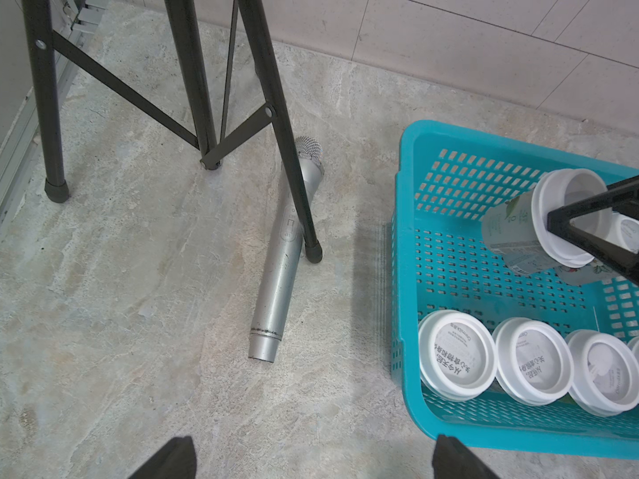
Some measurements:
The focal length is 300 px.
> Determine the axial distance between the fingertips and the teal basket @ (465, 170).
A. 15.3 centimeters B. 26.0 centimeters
B. 26.0 centimeters
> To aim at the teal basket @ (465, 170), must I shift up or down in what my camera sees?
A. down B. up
B. up
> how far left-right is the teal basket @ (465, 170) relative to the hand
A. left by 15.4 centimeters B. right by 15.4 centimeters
B. right by 15.4 centimeters
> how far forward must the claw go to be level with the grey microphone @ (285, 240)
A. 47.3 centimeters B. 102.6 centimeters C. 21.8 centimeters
C. 21.8 centimeters
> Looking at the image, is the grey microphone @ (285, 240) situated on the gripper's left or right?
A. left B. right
A. left
